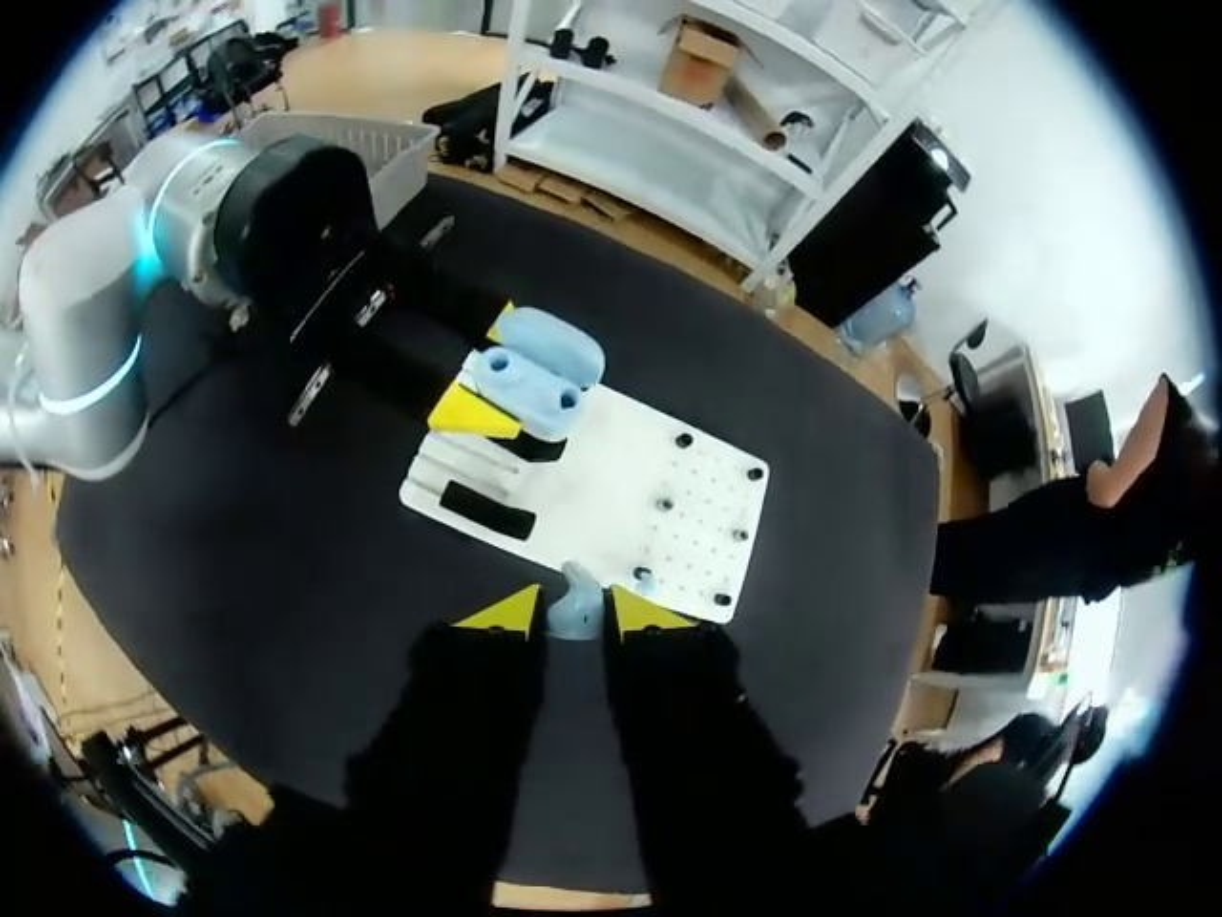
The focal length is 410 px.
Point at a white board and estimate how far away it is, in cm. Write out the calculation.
Position in the image: (631, 501)
Edge pixels: (561, 566), (628, 398)
Span in pixels = sqrt((628 - 561)^2 + (566 - 398)^2) = 181 px
Actual span: about 15.3 cm
Distance = focal length * actual span / span in pixels = 410 * 15.3 / 181 = 34.7 cm
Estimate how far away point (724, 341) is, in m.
0.405
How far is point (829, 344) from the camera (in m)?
1.476
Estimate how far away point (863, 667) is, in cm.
34.4
